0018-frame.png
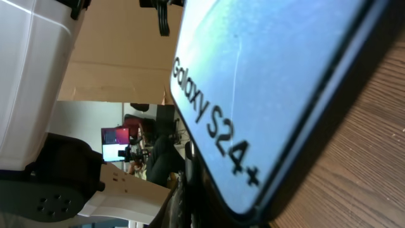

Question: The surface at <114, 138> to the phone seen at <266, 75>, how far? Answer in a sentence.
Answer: The surface at <114, 138> and the phone seen at <266, 75> sit about 103.1 inches from each other.

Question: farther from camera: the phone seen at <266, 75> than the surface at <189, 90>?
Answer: No.

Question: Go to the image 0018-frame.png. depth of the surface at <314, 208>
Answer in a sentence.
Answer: The z-distance from the camera to the surface at <314, 208> is 12.6 inches.

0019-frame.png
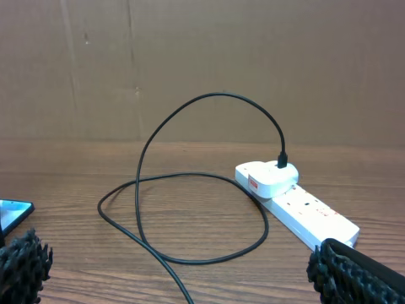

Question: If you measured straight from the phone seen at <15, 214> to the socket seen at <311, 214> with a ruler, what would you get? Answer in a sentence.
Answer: The distance of the phone seen at <15, 214> from the socket seen at <311, 214> is about 16.1 inches.

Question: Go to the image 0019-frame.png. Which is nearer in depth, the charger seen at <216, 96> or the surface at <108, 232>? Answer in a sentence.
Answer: The charger seen at <216, 96> and the surface at <108, 232> differ in depth, and the closer of them is the surface at <108, 232>.

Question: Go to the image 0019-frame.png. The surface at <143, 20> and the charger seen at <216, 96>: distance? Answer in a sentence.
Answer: The vector from the surface at <143, 20> to the charger seen at <216, 96> has a length of 8.2 inches.

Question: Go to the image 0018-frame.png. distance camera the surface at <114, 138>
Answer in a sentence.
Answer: Along the camera's viewing axis, the surface at <114, 138> is 95.5 inches out.

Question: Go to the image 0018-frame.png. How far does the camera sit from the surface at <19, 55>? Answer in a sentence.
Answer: In camera coordinates, the surface at <19, 55> has a depth of 6.8 inches.

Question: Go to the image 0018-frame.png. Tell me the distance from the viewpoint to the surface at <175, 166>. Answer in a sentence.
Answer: The distance between the lens and the surface at <175, 166> is 69.7 inches.

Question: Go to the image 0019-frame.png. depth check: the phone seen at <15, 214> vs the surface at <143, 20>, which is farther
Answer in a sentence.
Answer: Comparing the surface at <143, 20> and the phone seen at <15, 214>, the more distant object is the surface at <143, 20>.

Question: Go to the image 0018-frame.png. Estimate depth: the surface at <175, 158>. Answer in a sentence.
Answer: The camera sees the surface at <175, 158> at a depth of 70.6 inches.

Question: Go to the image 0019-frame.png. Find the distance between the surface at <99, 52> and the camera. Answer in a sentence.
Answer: From where the picture was taken, the surface at <99, 52> is about 22.2 inches away.

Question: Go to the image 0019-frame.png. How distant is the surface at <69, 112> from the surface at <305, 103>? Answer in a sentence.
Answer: The segment joining the surface at <305, 103> and the surface at <69, 112> has a length of 20.7 inches.

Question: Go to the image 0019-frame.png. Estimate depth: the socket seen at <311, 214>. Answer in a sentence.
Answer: The range from the camera to the socket seen at <311, 214> is 14.1 inches.

